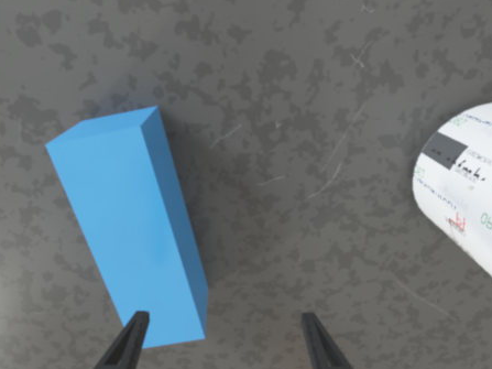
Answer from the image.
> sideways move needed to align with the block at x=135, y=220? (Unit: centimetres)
left 3.7 cm
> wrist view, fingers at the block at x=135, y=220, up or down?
up
